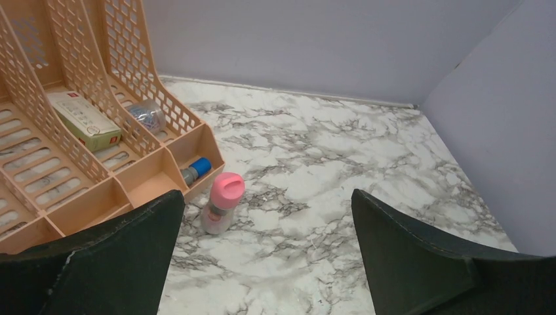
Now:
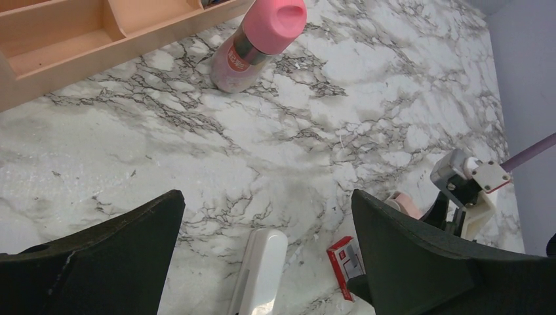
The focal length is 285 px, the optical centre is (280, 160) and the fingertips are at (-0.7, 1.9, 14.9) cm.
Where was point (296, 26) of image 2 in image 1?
[238, 190]
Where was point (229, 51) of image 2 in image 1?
[208, 210]
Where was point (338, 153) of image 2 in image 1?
[313, 254]
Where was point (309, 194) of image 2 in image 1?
[295, 294]
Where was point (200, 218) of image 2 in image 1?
out of view
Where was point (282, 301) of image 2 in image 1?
out of view
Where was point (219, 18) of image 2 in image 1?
[202, 186]
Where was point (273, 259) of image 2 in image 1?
out of view
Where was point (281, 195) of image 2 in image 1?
[271, 301]
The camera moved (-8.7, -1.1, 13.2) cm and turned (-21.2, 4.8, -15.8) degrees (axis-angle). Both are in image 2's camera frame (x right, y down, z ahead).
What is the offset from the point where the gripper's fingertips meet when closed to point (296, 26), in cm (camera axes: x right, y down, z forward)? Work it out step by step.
In image 1: (238, 190)
Lens distortion: small
Without the rotation = (238, 190) rotated by (21.2, -4.8, 15.8) degrees = (219, 66)
Shift in x = 219 − 296 = -77 px
Pixels from centre = 219 − 280 = -61 px
Depth = (focal length × move right − pixels from centre × move ahead) / shift = (285 × (-8.7) − (-61) × 13.2) / (-77) = (-2479.5 − (-805.2)) / (-77) = -1674.3 / (-77) = 21.7 cm
Right of the camera = (x − centre x) × depth / focal length = (296 − 280) × 21.7 / 285 = 1.2 cm
Down from the camera = (y − centre y) × depth / focal length = (26 − 160) × 21.7 / 285 = -10.2 cm
Offset = (right, down, depth) − fingertips = (1.2, -10.2, 21.7) − (-0.7, 1.9, 14.9) = (1.9, -12.1, 6.8) cm
Between the fingers? no
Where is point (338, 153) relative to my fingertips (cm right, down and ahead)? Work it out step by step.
In image 1: (313, 254)
Lens distortion: small
Without the rotation = (313, 254) rotated by (21.2, -4.8, 15.8) degrees = (277, 148)
Shift in x = 277 − 338 = -61 px
Pixels from centre = 277 − 280 = -3 px
Depth = (focal length × move right − pixels from centre × move ahead) / shift = (285 × (-8.7) − (-3) × 13.2) / (-61) = (-2479.5 − (-39.6)) / (-61) = -2439.9 / (-61) = 40.0 cm
Right of the camera = (x − centre x) × depth / focal length = (338 − 280) × 40.0 / 285 = 8.1 cm
Down from the camera = (y − centre y) × depth / focal length = (153 − 160) × 40.0 / 285 = -1.0 cm
Offset = (right, down, depth) − fingertips = (8.1, -1.0, 40.0) − (-0.7, 1.9, 14.9) = (8.8, -2.9, 25.1) cm
Between the fingers? no
